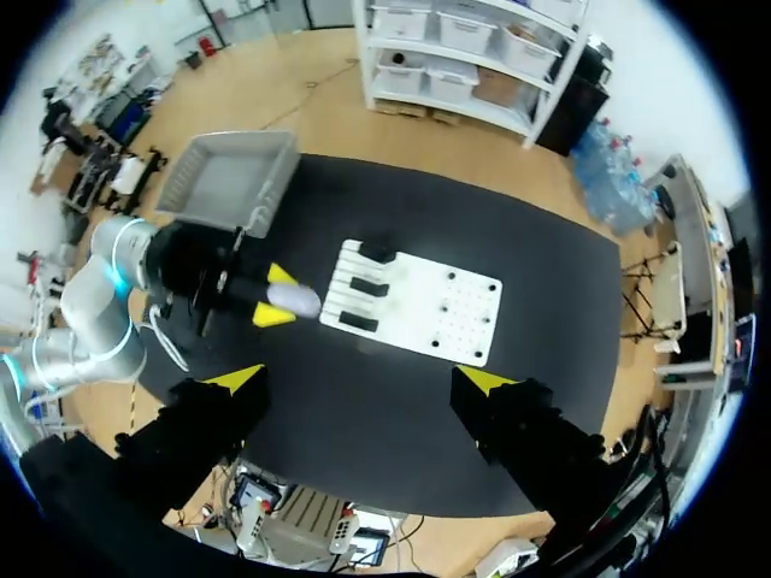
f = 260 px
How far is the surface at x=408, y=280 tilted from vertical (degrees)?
90
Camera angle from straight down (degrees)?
12
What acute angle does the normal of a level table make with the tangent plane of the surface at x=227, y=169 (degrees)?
88
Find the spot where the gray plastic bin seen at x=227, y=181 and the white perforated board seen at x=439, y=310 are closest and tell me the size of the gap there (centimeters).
14.8
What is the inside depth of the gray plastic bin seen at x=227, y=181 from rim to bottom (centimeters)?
8.0
